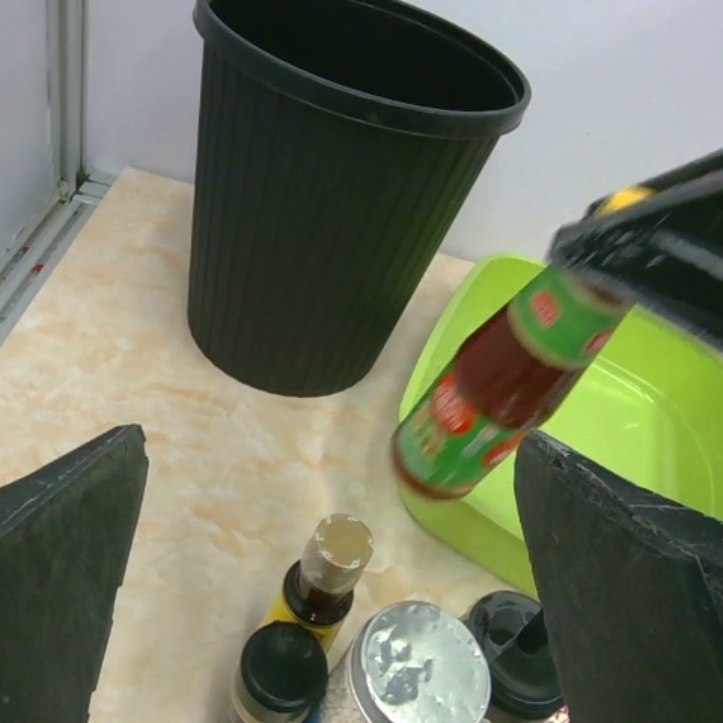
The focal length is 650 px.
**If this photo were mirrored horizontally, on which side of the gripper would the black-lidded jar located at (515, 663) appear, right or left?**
Left.

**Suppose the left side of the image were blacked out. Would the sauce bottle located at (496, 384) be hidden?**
No.

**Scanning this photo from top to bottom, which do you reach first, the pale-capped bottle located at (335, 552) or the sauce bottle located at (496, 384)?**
The sauce bottle.

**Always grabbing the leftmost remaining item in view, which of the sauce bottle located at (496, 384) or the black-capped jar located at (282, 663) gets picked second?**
The sauce bottle.

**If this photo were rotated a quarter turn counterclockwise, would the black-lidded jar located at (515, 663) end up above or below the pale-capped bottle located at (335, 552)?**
Above.

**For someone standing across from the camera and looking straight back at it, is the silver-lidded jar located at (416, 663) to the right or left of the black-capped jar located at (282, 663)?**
Left.

